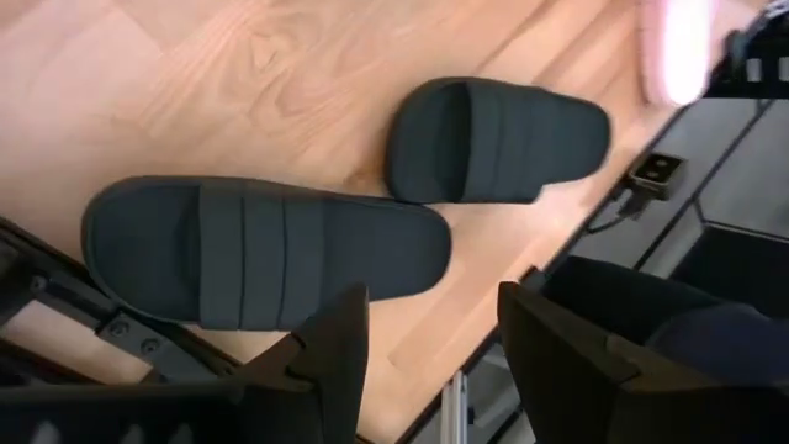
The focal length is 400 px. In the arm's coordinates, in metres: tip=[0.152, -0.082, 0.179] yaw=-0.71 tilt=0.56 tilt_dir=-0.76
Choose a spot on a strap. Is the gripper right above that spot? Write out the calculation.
Strap: at (302, 209)
Spot straight below the gripper: (261, 165)
Error right in the picture ≈ 0.008 m
Error up in the picture ≈ -0.015 m
Picture right, in the arm's axes = (cos(yaw), sin(yaw)) = (cos(-0.71), sin(-0.71)) = (0.758, -0.652)
Picture up, in the arm's axes = (-sin(yaw), cos(yaw)) = (0.652, 0.758)
Move = error right * picture right + error up * picture up = 0.008 * (0.758, -0.652) + (-0.015) * (0.652, 0.758) = (-0.004, -0.017) m
Goal = tip + move = (0.152, -0.082) + (-0.004, -0.017) = (0.148, -0.099) m
Length of the move = sqrt((-0.004)^2 + (-0.017)^2) = 0.017 m
Lined up (within 0.02 m)? 0.017 < 0.02, so yes
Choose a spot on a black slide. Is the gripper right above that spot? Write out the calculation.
Black slide: at (491, 139)
Spot straight below the gripper: (261, 165)
Error right in the picture ≈ 0.150 m
Error up in the picture ≈ 0.011 m
Picture right, in the arm's axes = (cos(yaw), sin(yaw)) = (cos(-0.71), sin(-0.71)) = (0.758, -0.652)
Picture up, in the arm's axes = (-sin(yaw), cos(yaw)) = (0.652, 0.758)
Move = error right * picture right + error up * picture up = 0.150 * (0.758, -0.652) + 0.011 * (0.652, 0.758) = (0.121, -0.089) m
Goal = tip + move = (0.152, -0.082) + (0.121, -0.089) = (0.273, -0.171) m
Length of the move = sqrt(0.121^2 + (-0.089)^2) = 0.150 m
Lined up (within 0.02 m)? 0.150 >= 0.02, so no
